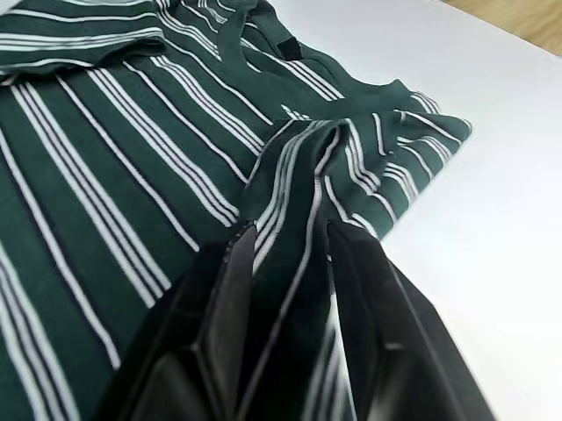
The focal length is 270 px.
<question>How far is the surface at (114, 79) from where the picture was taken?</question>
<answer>17.0 centimeters.</answer>
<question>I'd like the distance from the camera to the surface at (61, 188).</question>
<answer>13.1 centimeters.</answer>
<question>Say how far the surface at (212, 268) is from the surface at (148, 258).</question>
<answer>7.0 centimeters.</answer>
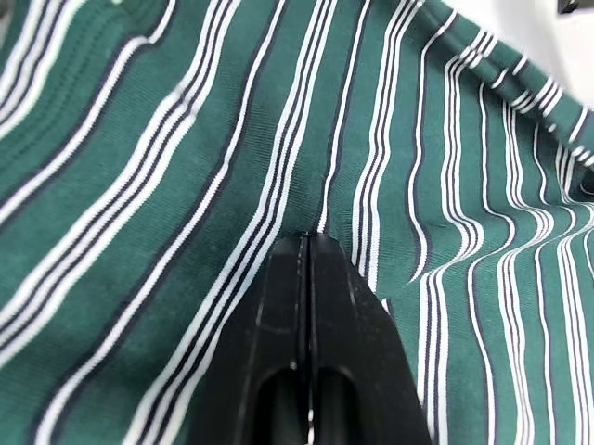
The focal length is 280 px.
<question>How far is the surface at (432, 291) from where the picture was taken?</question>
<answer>10.5 centimeters.</answer>
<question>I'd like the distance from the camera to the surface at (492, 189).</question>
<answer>13.9 centimeters.</answer>
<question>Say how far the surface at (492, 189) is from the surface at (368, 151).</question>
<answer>7.1 centimeters.</answer>
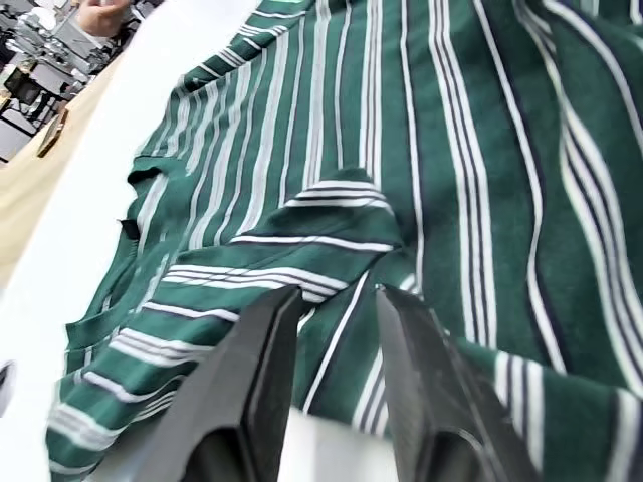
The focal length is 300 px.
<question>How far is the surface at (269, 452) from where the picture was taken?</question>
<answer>6.3 centimeters.</answer>
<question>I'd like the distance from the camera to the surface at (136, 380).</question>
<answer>12.9 centimeters.</answer>
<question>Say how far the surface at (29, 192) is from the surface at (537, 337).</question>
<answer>74.3 centimeters.</answer>
